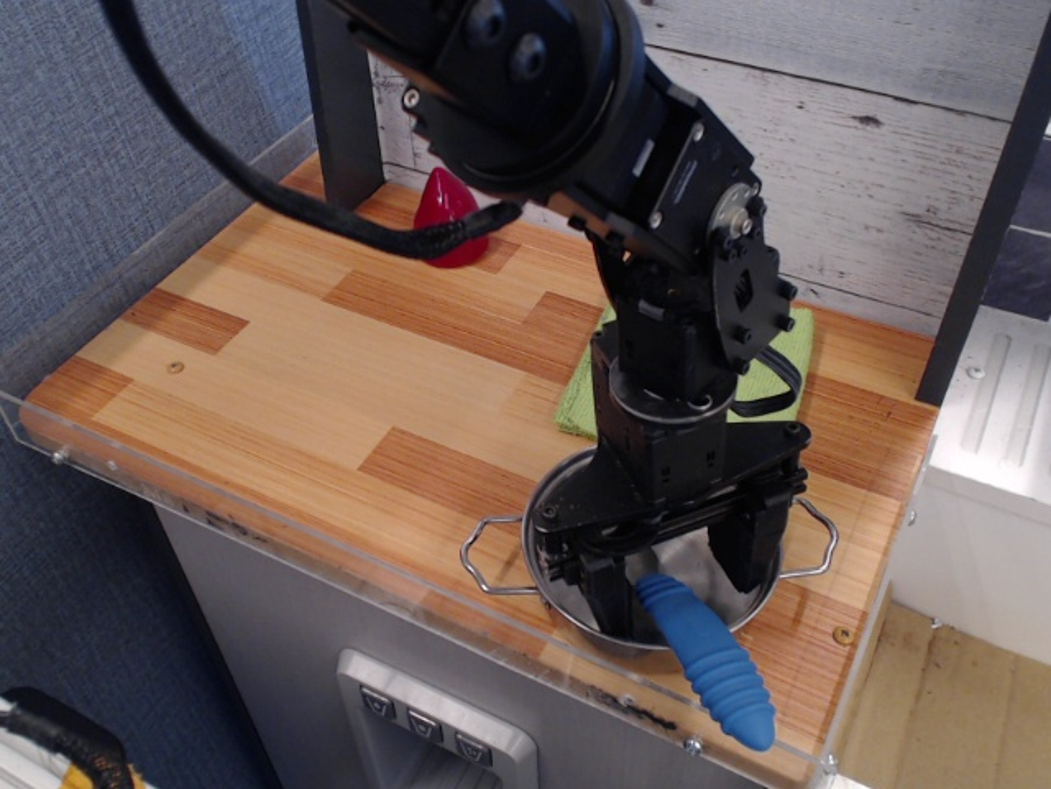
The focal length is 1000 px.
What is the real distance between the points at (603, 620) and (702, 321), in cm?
12.8
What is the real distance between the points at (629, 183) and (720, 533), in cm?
19.3
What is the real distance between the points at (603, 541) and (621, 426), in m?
0.041
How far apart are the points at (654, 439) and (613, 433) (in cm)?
3.4
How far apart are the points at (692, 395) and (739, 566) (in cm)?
10.7
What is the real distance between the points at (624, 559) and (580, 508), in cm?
2.6
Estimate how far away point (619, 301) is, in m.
0.292
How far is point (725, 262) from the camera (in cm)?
25.9
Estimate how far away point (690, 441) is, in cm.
31.7
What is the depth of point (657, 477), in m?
0.322
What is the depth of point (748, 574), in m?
0.371
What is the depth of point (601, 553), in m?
0.337
